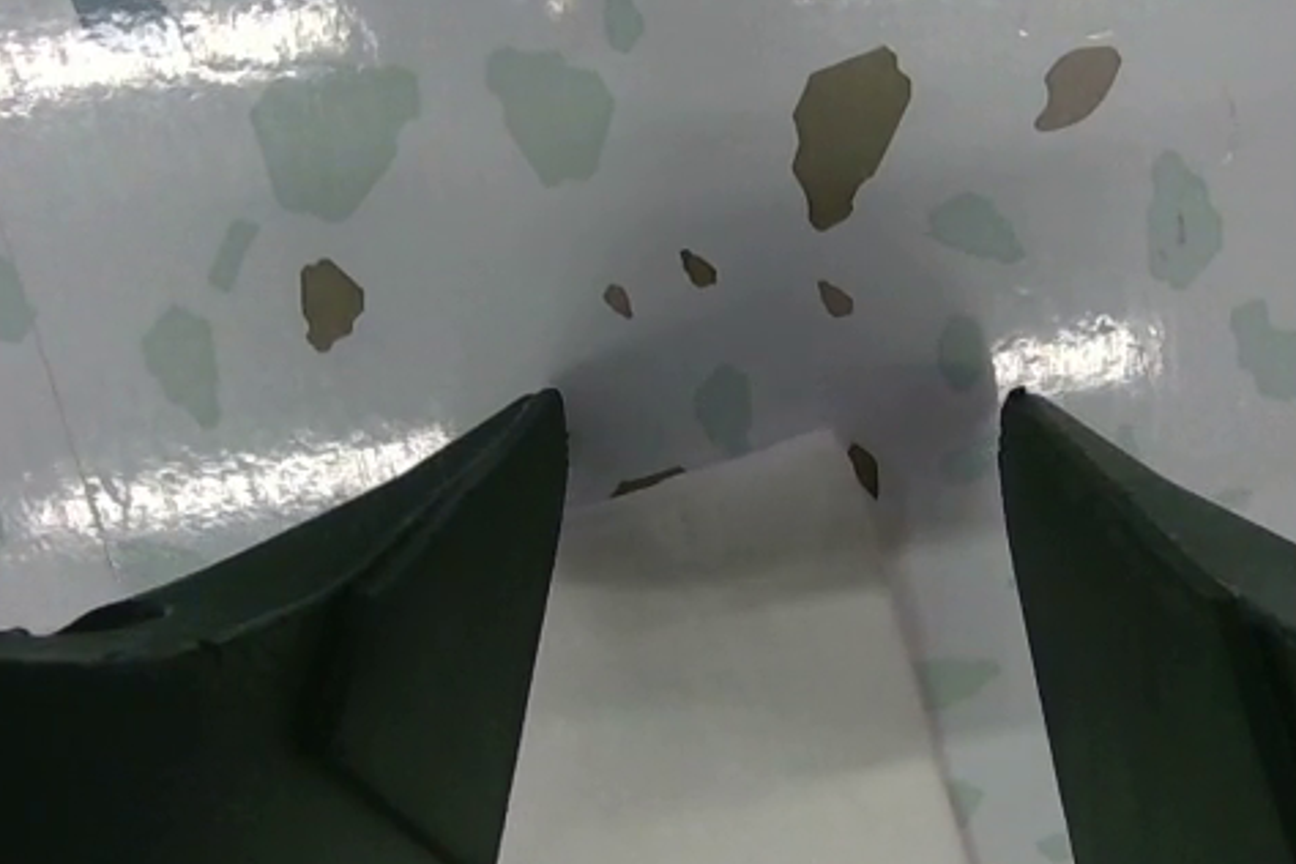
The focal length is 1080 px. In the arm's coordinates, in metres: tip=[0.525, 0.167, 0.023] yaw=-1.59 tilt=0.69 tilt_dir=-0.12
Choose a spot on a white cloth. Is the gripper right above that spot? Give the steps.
White cloth: at (728, 766)
Going straight down, the gripper lands at: (777, 411)
Gap right in the image ≈ -0.008 m
Gap up in the image ≈ -0.060 m
Image right, in the arm's axes = (cos(yaw), sin(yaw)) = (cos(-1.59), sin(-1.59)) = (-0.019, -1.000)
Image up, in the arm's axes = (-sin(yaw), cos(yaw)) = (1.000, -0.019)
Move = gap right × image right + gap up × image up = -0.008 × (-0.019, -1.000) + (-0.060) × (1.000, -0.019) = (-0.060, 0.009) m
Goal = tip + move = (0.525, 0.167) + (-0.060, 0.009) = (0.465, 0.176) m
Distance to move = √((-0.060)² + 0.009²) = 0.061 m
Lined up (within 0.02 m)? 0.061 ≥ 0.02, so no
